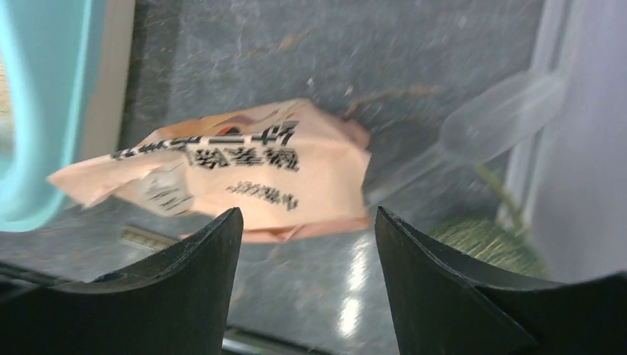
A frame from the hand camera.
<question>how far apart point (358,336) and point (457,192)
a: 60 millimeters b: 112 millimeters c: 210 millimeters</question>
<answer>c</answer>
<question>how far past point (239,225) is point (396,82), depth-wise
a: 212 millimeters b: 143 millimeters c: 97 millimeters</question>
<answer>a</answer>
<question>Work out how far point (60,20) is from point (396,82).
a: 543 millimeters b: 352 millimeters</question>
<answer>b</answer>
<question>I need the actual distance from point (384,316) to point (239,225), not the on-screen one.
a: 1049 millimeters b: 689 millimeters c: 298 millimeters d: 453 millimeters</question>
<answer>c</answer>
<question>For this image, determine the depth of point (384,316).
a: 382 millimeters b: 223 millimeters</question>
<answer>a</answer>
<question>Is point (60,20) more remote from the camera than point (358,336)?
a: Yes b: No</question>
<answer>b</answer>
